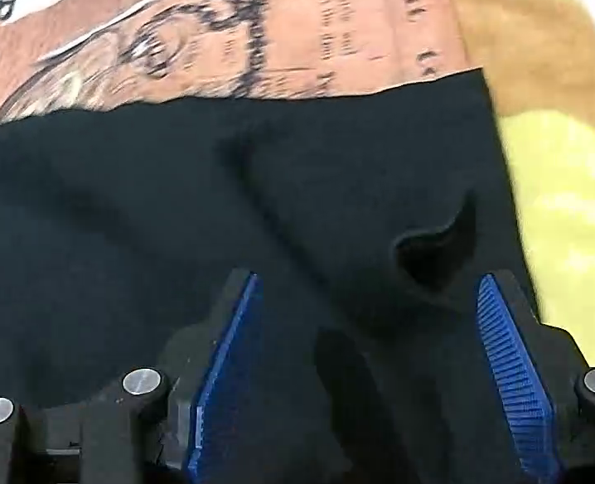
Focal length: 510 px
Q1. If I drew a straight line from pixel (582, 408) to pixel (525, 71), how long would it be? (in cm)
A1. about 18.9 cm

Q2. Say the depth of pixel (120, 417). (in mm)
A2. about 73 mm

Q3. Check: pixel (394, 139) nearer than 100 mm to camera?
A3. no

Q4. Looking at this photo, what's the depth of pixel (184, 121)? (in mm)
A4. about 225 mm

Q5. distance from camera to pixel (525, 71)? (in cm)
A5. about 21.3 cm

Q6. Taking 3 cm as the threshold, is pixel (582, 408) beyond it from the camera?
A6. yes

